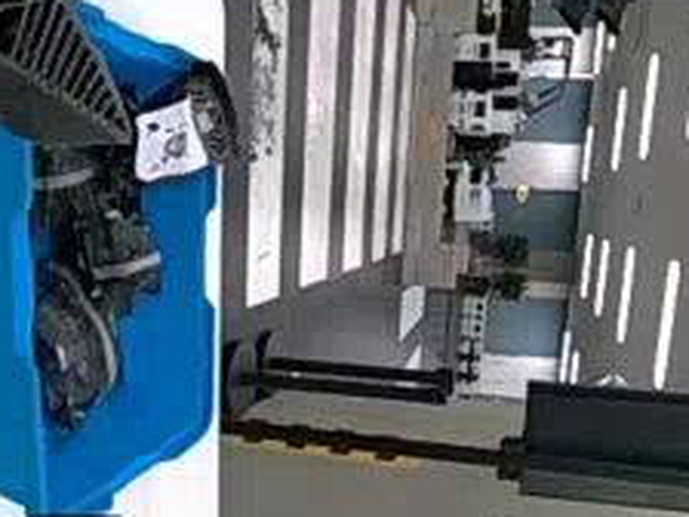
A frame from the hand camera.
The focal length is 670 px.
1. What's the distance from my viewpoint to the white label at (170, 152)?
498 mm
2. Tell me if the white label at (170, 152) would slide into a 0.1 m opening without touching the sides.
yes
